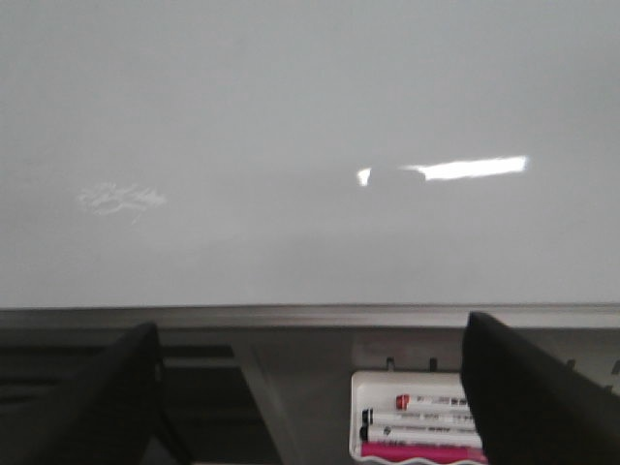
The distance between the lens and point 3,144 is 388 mm.
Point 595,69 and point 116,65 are 336 mm apart.
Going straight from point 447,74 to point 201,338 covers 284 mm.
